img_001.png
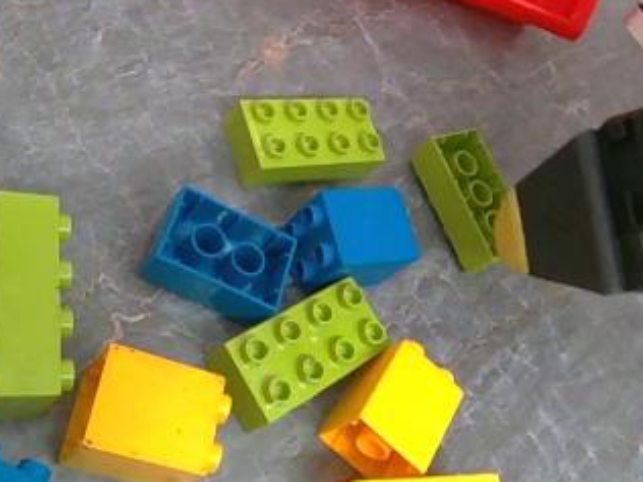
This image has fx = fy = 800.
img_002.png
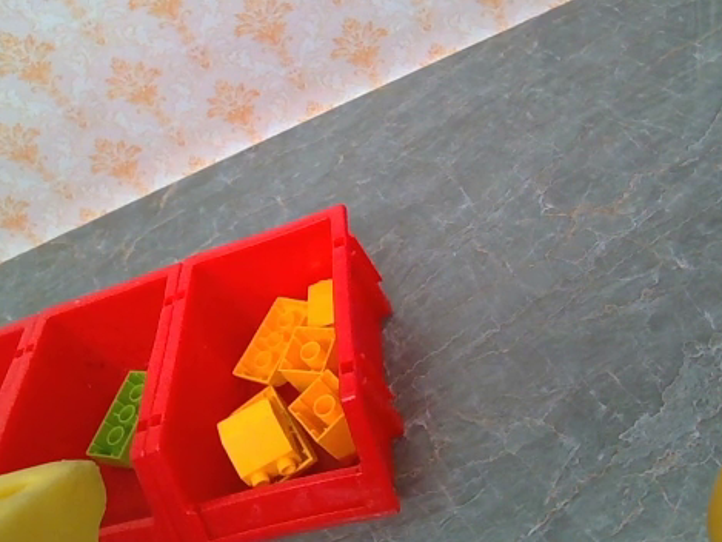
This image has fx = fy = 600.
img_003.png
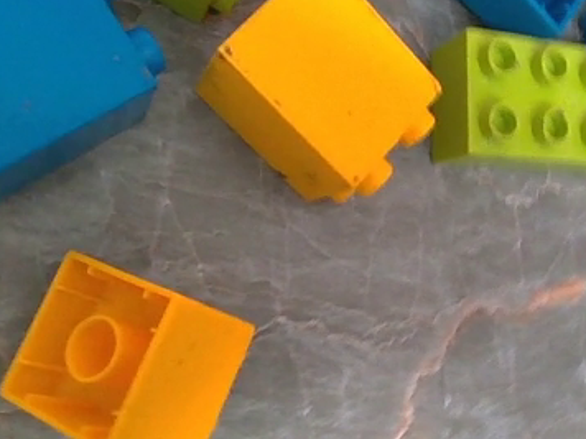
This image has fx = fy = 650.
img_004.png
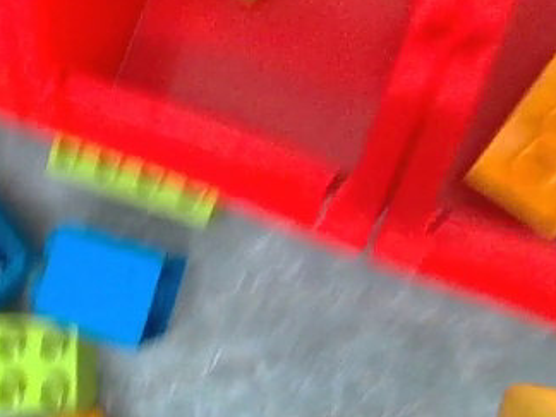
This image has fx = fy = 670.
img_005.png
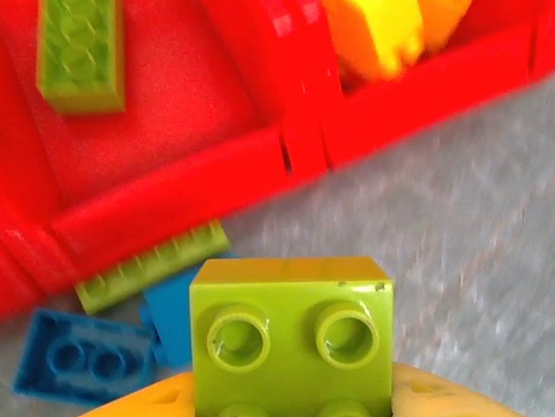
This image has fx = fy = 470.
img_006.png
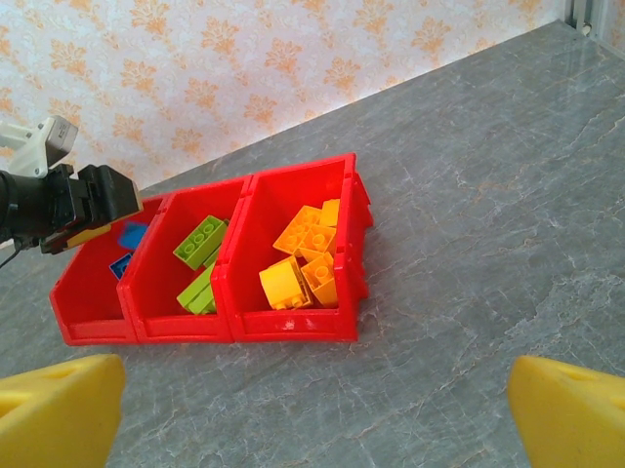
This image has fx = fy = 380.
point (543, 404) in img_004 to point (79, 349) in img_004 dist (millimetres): 177
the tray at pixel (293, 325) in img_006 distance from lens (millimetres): 330
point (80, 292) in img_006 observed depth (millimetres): 469
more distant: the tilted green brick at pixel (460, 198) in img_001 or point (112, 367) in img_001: tilted green brick at pixel (460, 198) in img_001
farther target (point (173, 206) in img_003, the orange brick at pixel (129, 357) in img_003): point (173, 206) in img_003
